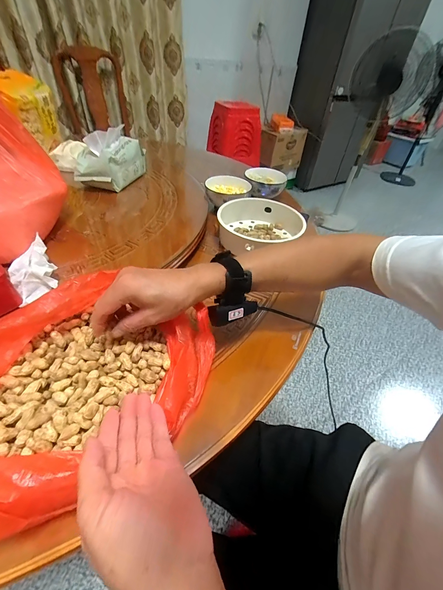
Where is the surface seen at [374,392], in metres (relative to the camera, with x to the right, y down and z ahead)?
(0.731, 0.467, 1.245)

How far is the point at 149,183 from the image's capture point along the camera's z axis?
31.01 inches

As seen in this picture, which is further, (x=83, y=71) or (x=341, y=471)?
(x=83, y=71)

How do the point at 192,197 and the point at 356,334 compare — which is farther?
the point at 356,334

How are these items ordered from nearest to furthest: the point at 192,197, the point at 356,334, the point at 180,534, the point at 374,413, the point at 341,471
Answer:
the point at 180,534
the point at 341,471
the point at 192,197
the point at 374,413
the point at 356,334

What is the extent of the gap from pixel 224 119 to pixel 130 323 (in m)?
1.922

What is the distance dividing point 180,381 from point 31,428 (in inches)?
6.30

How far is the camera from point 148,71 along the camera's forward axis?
5.836 feet

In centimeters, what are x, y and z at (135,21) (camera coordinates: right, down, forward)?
(-52.0, -164.6, 156.5)

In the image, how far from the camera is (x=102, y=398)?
1.011 feet

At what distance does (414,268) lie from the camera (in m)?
0.298

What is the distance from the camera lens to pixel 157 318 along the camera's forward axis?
0.320 metres

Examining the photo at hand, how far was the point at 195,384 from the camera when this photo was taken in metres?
0.345

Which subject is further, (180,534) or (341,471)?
(341,471)

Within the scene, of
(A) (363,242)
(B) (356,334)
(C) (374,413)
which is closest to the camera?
(A) (363,242)

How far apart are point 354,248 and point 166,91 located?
2.250 meters

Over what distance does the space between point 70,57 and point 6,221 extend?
1806 millimetres

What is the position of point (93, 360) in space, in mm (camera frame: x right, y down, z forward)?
(-172, 88, 350)

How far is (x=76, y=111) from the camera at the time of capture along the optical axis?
1766 mm

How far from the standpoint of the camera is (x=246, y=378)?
52.5 centimetres

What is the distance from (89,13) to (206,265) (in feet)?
6.816

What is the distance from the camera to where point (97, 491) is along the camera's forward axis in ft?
0.632

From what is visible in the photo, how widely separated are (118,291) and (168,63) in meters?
2.268
